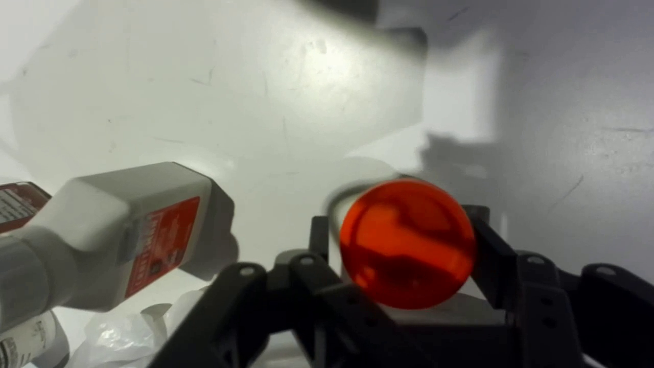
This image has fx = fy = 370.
Not the pixel distance, the real one: how far is the red lid seen at (409, 246) from the white bottle seen at (137, 224)? No need to be exact.
0.11 m.
To grasp the red lid, what opening width is needed? No need to be exact.
0.05 m.
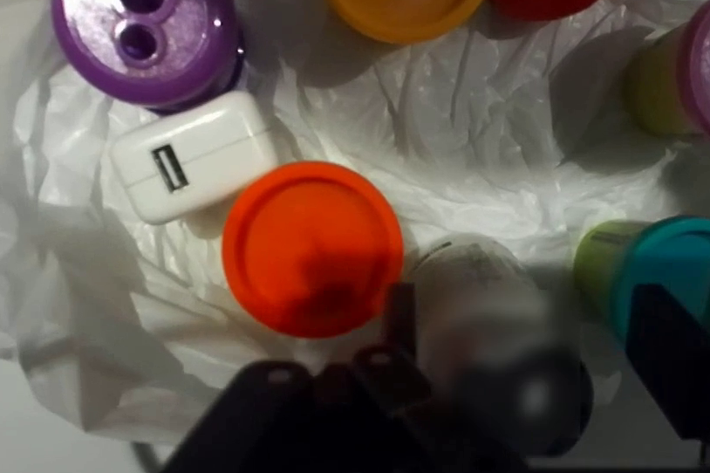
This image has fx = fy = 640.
Not the pixel distance, the real one: how far is the teal-lidded jar seen at (700, 254) from the red-orange-lidded jar seen at (310, 249)? No need to be exact.
0.12 m.
To grasp the slotted white block, what opening width is needed? No need to be exact.
0.03 m.
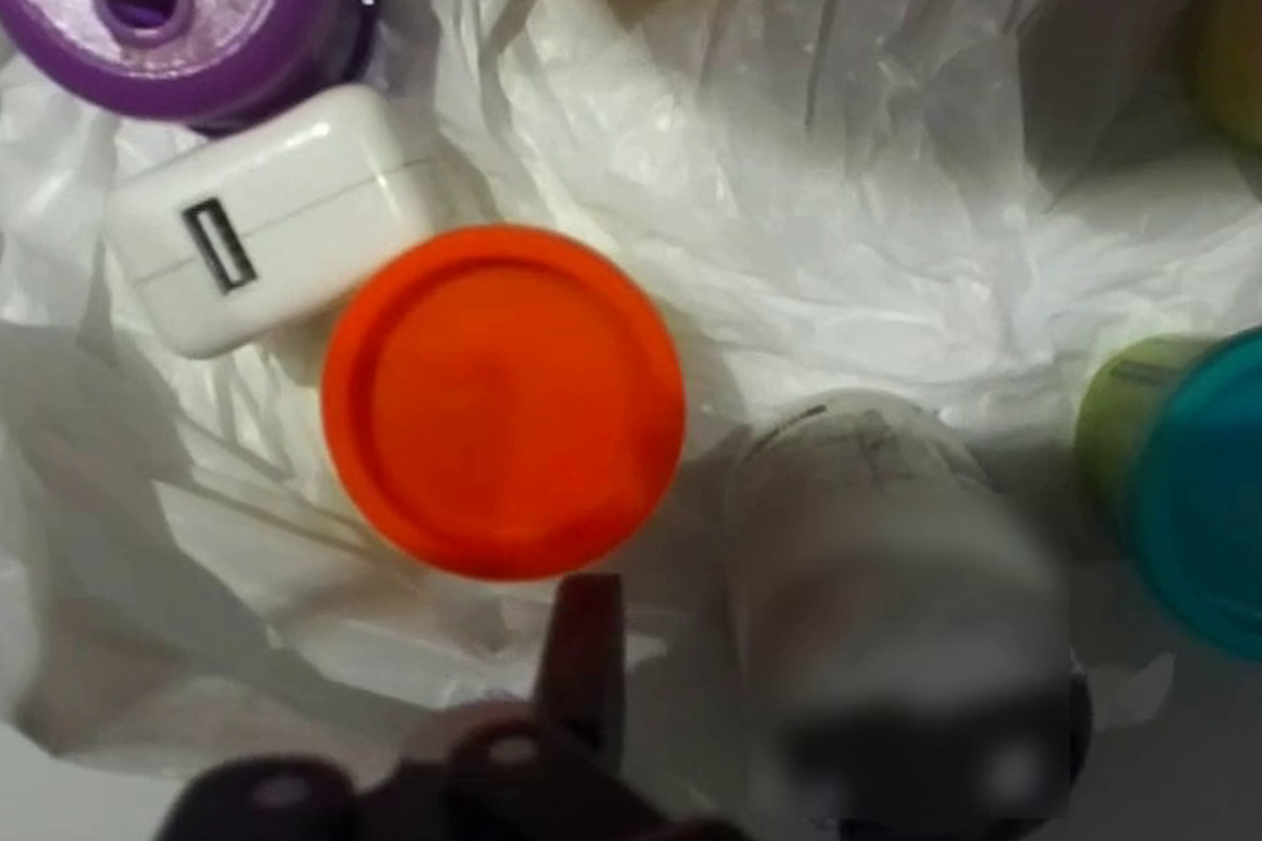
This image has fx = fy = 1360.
Not the pixel distance, the real one: how far is the orange-lidded tub seen at (505, 402) from the pale container seen at (882, 568)? No need to be exact.
0.06 m.
To grasp the white USB block, what opening width is needed? No need to be exact.
0.03 m.
